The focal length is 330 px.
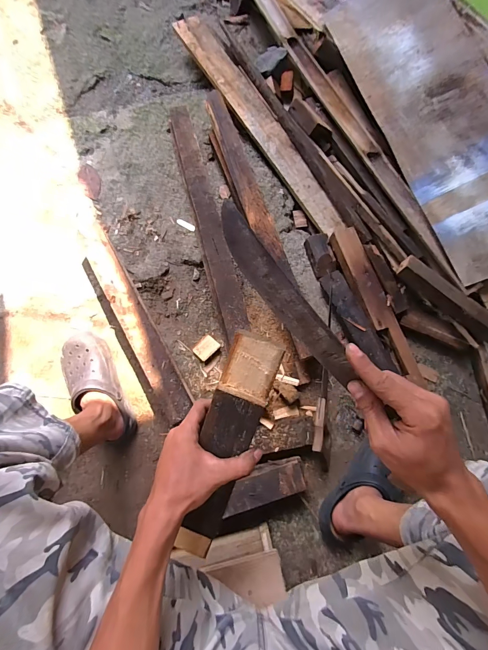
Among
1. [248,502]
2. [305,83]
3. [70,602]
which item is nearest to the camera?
[70,602]

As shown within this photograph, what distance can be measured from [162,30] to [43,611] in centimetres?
159.4

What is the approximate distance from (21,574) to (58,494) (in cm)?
53.6

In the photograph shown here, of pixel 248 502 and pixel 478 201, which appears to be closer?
pixel 248 502

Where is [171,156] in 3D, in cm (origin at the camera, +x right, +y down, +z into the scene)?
(-22.5, -52.5, 101.6)

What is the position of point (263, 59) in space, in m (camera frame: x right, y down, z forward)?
(0.063, -0.865, 1.063)

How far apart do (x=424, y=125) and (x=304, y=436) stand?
34.65 inches

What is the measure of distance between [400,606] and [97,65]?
5.257ft

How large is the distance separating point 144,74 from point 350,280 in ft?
3.354

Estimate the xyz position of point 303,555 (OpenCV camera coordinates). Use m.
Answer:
(0.131, 0.512, 0.724)

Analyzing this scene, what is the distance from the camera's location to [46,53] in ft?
3.736

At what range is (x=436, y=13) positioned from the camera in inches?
33.90

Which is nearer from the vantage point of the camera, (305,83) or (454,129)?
(454,129)

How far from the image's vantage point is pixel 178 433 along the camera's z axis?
37.9 centimetres

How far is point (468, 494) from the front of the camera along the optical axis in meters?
0.282

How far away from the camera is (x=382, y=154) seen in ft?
3.009

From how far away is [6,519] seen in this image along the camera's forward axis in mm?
324

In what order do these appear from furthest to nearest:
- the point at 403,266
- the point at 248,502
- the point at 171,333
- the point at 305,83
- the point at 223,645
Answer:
the point at 305,83
the point at 171,333
the point at 403,266
the point at 248,502
the point at 223,645

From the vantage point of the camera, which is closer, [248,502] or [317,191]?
[248,502]

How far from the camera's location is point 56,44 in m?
1.148

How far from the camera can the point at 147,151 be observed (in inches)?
40.12

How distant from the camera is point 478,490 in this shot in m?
0.289

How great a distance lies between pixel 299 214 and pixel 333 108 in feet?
1.095
